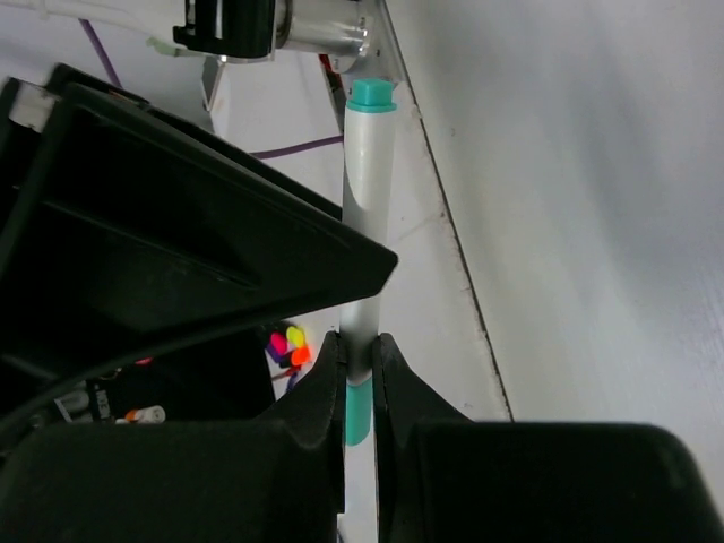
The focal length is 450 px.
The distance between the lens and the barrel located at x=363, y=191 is 12 cm.
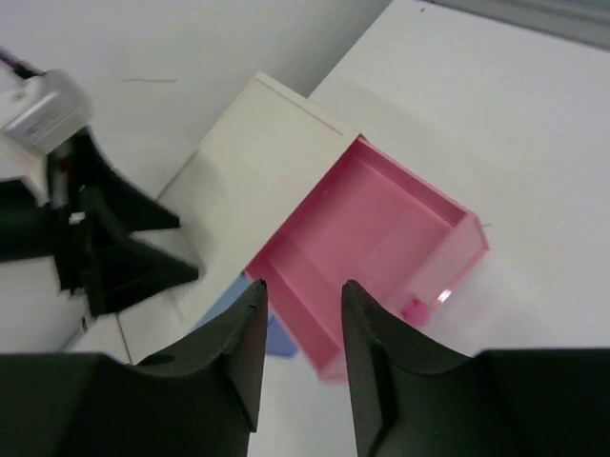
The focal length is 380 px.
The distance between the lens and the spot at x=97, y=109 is 53 cm.
